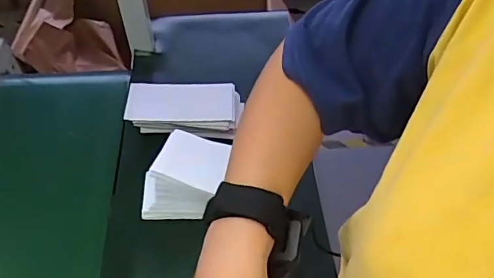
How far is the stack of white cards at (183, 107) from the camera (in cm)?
76.5
